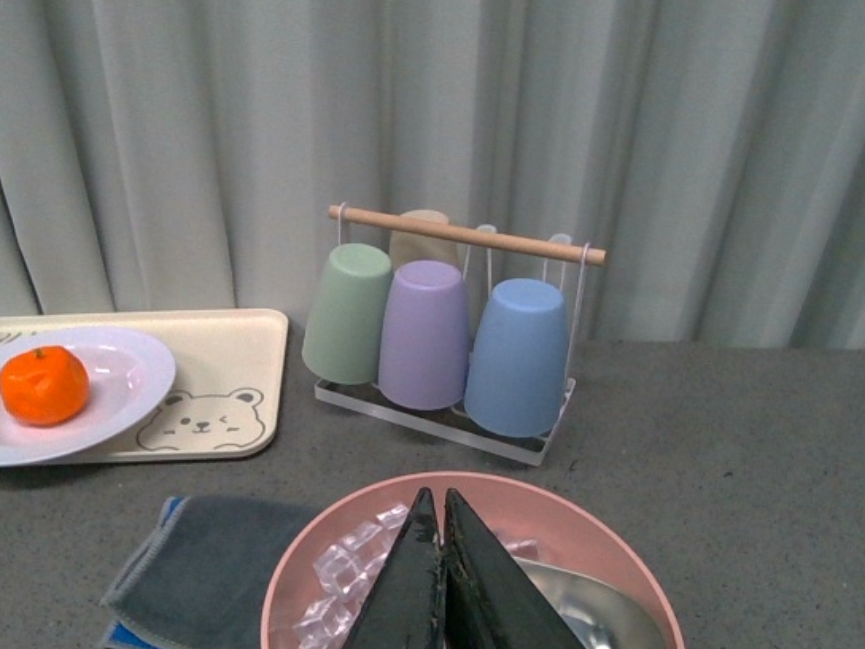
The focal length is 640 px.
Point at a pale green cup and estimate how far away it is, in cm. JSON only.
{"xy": [349, 306], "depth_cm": 52.7}
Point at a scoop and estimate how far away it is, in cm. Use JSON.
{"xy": [608, 621], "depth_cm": 30.1}
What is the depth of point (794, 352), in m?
0.718
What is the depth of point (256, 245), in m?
0.711
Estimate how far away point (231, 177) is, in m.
0.675
